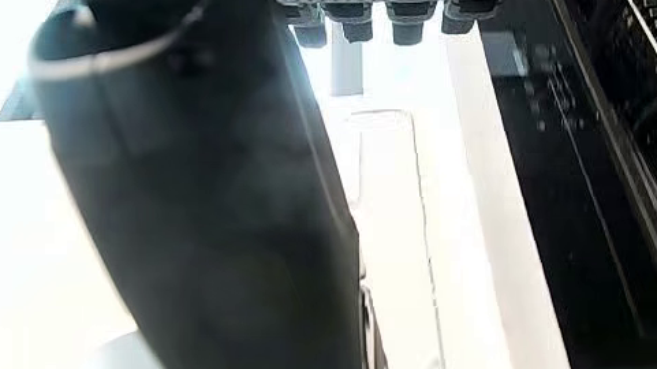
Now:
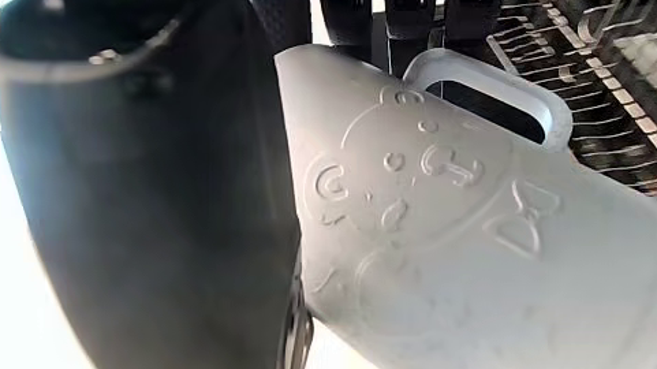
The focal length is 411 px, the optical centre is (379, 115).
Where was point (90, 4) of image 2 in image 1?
on the gripper
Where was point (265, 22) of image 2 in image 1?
out of view
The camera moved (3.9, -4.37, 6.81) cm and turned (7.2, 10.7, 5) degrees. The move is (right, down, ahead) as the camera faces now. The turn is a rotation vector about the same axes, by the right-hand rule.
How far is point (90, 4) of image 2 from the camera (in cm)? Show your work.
Same point in image 1: it moves with the camera, so can't triangulate
Estimated depth ~ 4.8 cm
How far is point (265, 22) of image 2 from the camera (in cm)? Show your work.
Same point in image 1: out of view, so can't triangulate
Estimated depth ~ 11.4 cm
